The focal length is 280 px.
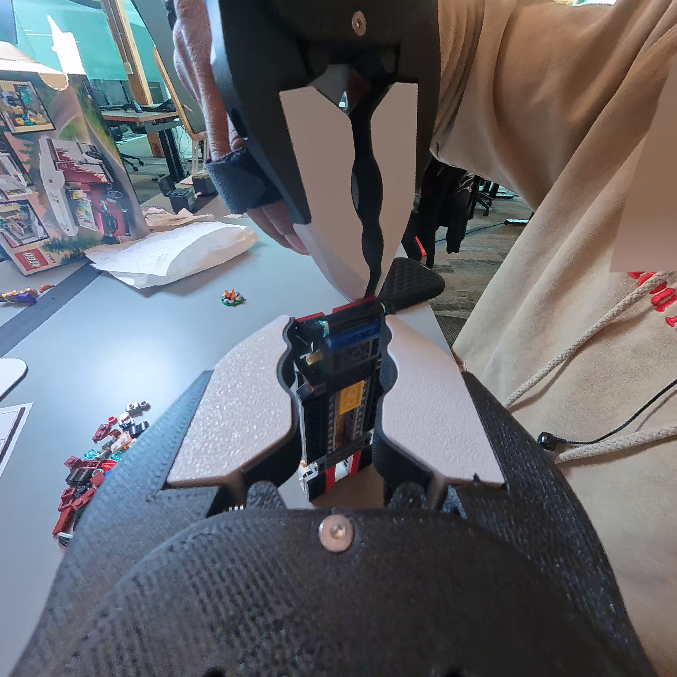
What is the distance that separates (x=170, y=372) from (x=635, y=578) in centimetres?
42.1

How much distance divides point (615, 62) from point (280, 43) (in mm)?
287

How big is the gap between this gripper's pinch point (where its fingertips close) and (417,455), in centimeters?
8.7

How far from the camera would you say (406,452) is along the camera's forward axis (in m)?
0.068

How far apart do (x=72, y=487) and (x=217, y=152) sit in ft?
0.939

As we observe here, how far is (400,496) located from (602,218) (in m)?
0.270

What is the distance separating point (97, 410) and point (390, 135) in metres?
0.360

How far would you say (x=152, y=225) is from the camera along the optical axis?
665 millimetres

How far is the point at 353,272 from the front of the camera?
13.2 cm

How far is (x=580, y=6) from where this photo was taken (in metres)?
0.228

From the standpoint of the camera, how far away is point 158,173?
3.890 m

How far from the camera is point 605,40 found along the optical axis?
216 mm

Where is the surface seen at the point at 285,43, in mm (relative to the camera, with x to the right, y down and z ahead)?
(-16, -89, 86)

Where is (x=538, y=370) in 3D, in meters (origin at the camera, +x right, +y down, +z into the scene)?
(0.173, 0.027, 0.245)

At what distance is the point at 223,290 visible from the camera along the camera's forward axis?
475 millimetres

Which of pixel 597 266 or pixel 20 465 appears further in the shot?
pixel 20 465

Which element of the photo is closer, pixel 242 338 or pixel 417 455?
pixel 417 455

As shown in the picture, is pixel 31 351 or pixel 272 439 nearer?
pixel 272 439

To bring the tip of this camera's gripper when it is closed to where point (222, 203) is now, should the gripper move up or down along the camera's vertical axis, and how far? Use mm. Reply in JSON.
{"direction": "up", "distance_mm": 427}

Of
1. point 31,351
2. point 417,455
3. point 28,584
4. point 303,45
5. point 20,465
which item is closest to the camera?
point 417,455

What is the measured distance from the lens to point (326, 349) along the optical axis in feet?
0.448

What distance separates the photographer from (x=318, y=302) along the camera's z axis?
0.461 m

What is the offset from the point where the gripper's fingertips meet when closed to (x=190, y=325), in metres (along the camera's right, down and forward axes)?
(-0.209, -0.009, 0.259)

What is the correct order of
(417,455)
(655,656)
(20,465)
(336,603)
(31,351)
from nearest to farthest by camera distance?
(336,603), (417,455), (655,656), (20,465), (31,351)

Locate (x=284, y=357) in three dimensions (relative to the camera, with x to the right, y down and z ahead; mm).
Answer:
(-19, 6, 99)

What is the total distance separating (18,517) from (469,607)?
0.335 metres

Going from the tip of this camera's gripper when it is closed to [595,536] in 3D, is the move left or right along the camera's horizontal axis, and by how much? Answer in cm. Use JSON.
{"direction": "right", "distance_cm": 4.9}
